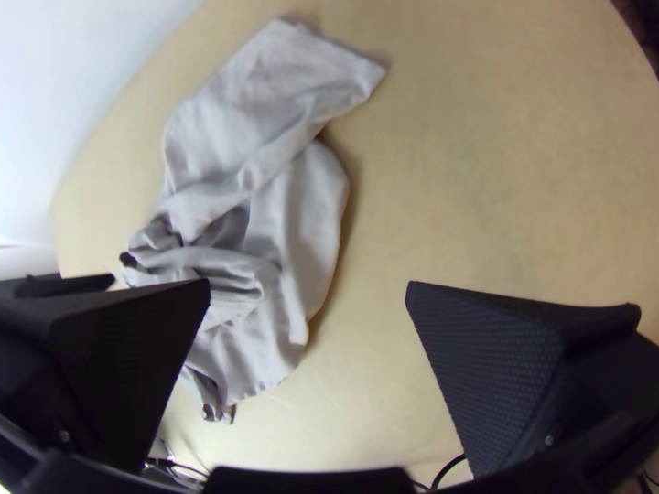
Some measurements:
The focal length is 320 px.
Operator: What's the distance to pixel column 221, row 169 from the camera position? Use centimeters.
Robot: 31.5 centimeters.
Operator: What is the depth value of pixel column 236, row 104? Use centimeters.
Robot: 28.8 centimeters.
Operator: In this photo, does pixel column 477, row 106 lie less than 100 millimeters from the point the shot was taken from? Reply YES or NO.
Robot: NO.
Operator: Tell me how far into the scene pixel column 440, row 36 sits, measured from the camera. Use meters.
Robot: 0.220 meters.
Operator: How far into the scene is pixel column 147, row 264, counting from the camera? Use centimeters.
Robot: 34.3 centimeters.
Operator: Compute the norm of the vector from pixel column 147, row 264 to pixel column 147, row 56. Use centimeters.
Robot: 36.9 centimeters.
